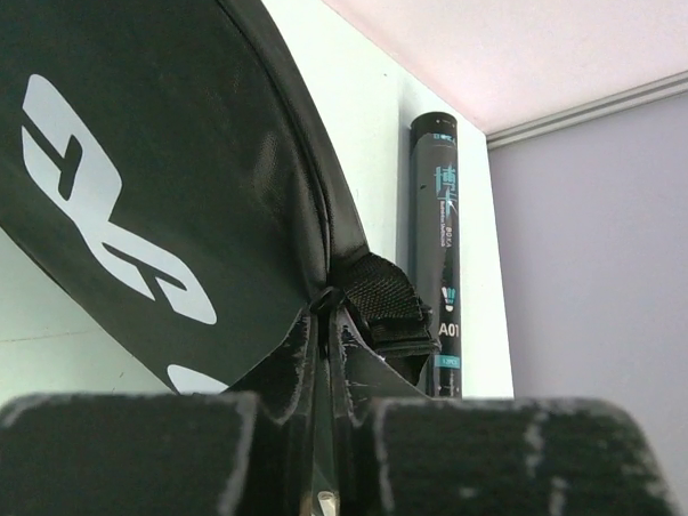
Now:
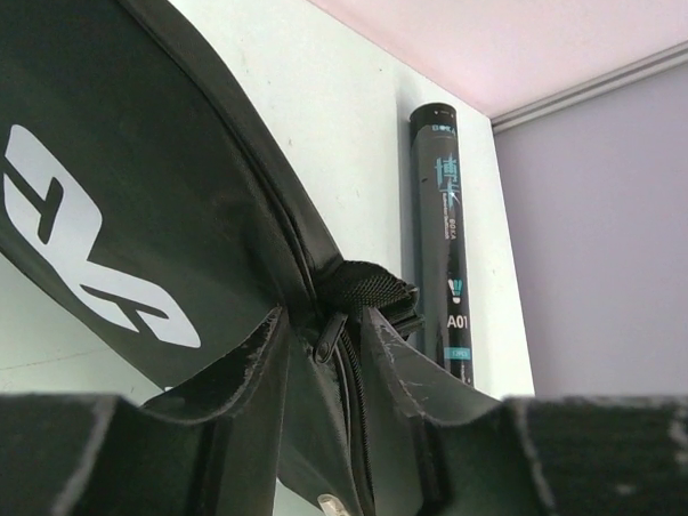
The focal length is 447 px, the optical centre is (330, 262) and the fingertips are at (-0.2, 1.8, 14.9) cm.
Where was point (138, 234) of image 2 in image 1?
[161, 201]
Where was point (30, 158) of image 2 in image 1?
[48, 112]
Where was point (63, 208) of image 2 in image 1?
[82, 167]
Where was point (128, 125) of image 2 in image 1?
[168, 78]
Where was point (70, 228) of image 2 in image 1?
[90, 188]
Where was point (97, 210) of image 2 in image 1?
[117, 174]
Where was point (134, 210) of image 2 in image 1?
[159, 175]
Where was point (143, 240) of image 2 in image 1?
[166, 207]
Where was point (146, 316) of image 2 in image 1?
[164, 284]
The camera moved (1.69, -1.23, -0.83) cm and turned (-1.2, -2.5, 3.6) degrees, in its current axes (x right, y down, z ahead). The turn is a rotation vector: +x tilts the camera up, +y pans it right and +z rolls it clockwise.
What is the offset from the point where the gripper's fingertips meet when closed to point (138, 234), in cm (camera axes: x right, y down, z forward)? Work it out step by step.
Match in image 1: (161, 201)
Lens distortion: small
Corrected for the turn = (161, 201) rotated by (1.2, 2.5, -3.6) degrees = (179, 202)
Disparity in x = 179 - 138 = 41 px
Pixels from centre = 179 - 330 = -151 px
Depth = (focal length * move right - pixels from centre * move ahead) / disparity = (447 * 1.69 - (-151) * (-0.83)) / 41 = (755.43 - 125.33) / 41 = 630.1 / 41 = 15.4 cm
Right of the camera = (x - centre x) * depth / focal length = (138 - 330) * 15.4 / 447 = -6.6 cm
Down from the camera = (y - centre y) * depth / focal length = (234 - 262) * 15.4 / 447 = -1.0 cm
From the fingertips = (right, down, depth) - fingertips = (-6.6, -1.0, 15.4) - (-0.2, 1.8, 14.9) = (-6.4, -2.8, 0.5) cm
Would closing now pinch that exact spot? no
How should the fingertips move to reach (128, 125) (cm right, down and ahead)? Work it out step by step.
Match in image 1: (168, 78)
Lens distortion: small
Corrected for the turn = (168, 78) rotated by (1.2, 2.5, -3.6) degrees = (177, 80)
Disparity in x = 177 - 128 = 49 px
Pixels from centre = 177 - 330 = -153 px
Depth = (focal length * move right - pixels from centre * move ahead) / disparity = (447 * 1.69 - (-153) * (-0.83)) / 49 = (755.43 - 126.99) / 49 = 628.44 / 49 = 12.8 cm
Right of the camera = (x - centre x) * depth / focal length = (128 - 330) * 12.8 / 447 = -5.8 cm
Down from the camera = (y - centre y) * depth / focal length = (125 - 262) * 12.8 / 447 = -3.9 cm
From the fingertips = (right, down, depth) - fingertips = (-5.8, -3.9, 12.8) - (-0.2, 1.8, 14.9) = (-5.6, -5.7, -2.1) cm
Would closing now pinch that exact spot? no
